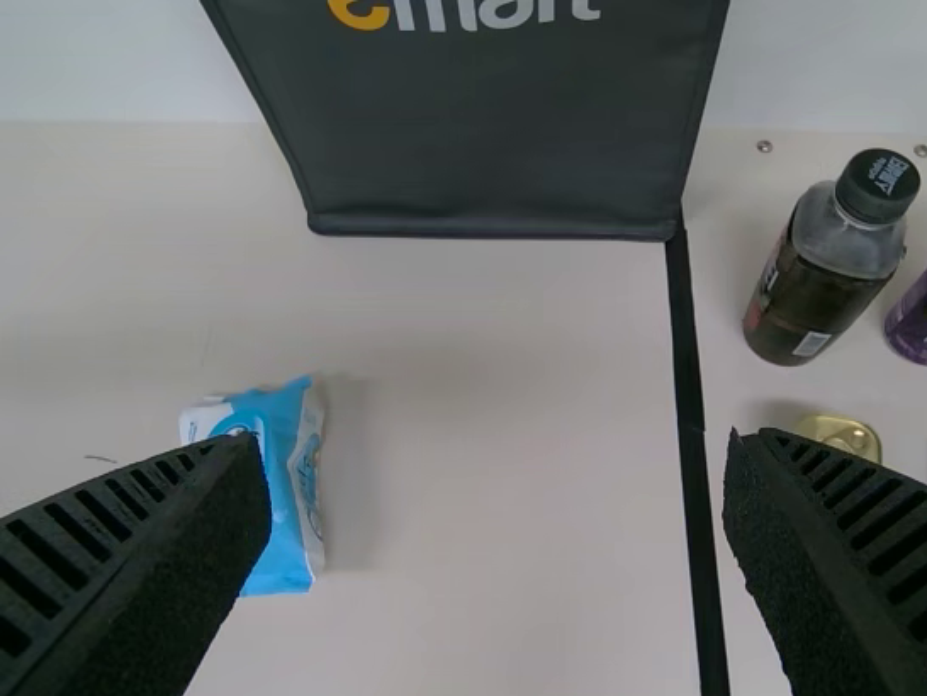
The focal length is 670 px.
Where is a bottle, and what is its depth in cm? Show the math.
Pixel: (839, 250)
Edges: (784, 233), (884, 283)
Span in the image = sqrt((884 - 784)^2 + (283 - 233)^2) = 112 px
Actual span ≈ 6.6 cm
Depth = focal length * actual span / span in the image = 670 * 6.6 / 112 = 39.5 cm
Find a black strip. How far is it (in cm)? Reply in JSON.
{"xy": [676, 255], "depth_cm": 54.0}
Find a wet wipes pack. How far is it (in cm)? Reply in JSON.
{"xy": [284, 416], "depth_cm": 42.4}
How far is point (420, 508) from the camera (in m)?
0.450
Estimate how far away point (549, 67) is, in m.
0.411
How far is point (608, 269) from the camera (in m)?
0.533
